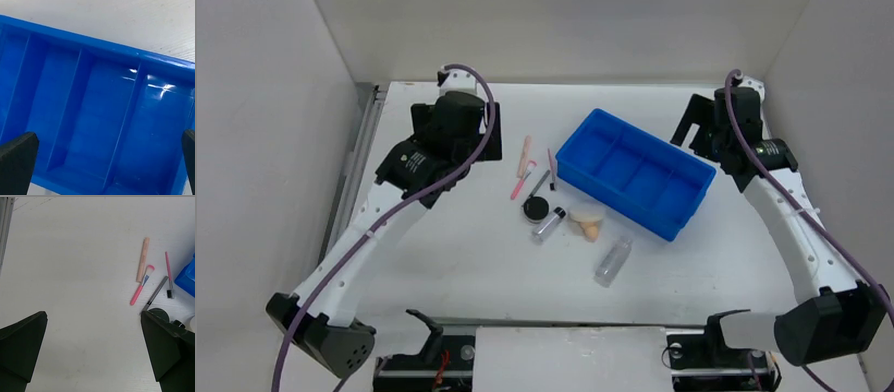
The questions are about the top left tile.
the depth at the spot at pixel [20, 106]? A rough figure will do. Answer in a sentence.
That's 0.39 m.
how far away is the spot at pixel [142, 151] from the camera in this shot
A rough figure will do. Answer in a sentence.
It's 0.37 m away.
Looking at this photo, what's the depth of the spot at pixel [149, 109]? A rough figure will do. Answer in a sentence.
The depth is 0.37 m.
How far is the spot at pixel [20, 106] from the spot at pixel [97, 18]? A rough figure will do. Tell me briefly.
About 0.18 m, straight-line.
